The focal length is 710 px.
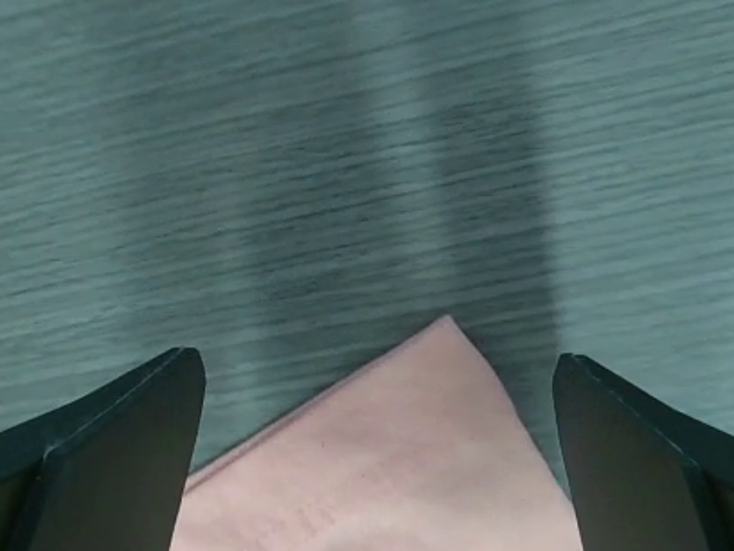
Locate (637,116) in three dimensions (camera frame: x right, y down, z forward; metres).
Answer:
(0.057, -0.034, 0.148)

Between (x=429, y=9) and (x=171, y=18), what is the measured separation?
0.054 metres

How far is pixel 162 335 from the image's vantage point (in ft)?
0.541

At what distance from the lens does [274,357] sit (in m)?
0.165

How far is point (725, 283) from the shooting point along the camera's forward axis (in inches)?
6.08

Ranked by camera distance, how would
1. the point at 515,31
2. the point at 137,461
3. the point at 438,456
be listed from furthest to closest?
the point at 438,456
the point at 515,31
the point at 137,461

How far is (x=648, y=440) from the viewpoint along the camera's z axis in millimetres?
95

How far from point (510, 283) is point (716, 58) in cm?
6.4

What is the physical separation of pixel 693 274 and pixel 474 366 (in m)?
0.053

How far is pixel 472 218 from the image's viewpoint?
15.4 cm

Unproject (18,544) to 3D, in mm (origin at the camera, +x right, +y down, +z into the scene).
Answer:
(-38, 30, 78)

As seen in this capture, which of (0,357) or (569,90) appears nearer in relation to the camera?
(569,90)

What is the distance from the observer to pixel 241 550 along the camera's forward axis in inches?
6.96

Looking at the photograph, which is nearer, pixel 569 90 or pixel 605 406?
pixel 605 406

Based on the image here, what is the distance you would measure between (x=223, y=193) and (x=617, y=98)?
8.7cm

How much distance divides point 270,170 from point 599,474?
91mm

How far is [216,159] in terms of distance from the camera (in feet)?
0.508

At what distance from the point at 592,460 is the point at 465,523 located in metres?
0.060

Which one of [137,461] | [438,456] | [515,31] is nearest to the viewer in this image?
[137,461]

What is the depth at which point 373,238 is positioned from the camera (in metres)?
0.157

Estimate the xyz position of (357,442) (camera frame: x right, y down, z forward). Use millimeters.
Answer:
(-2, 40, 168)

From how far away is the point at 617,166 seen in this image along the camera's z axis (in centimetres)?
15.0
